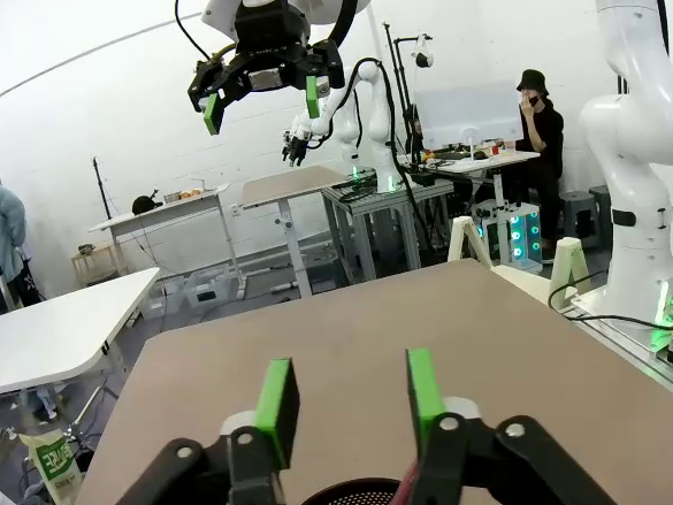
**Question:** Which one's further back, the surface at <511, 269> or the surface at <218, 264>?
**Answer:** The surface at <218, 264>.

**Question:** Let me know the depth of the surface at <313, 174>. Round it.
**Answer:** About 2.7 metres.

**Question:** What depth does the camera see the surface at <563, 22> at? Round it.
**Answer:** About 2.6 metres.

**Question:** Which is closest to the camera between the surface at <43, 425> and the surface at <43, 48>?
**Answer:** The surface at <43, 425>.

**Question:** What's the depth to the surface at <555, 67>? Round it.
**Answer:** About 2.9 metres.

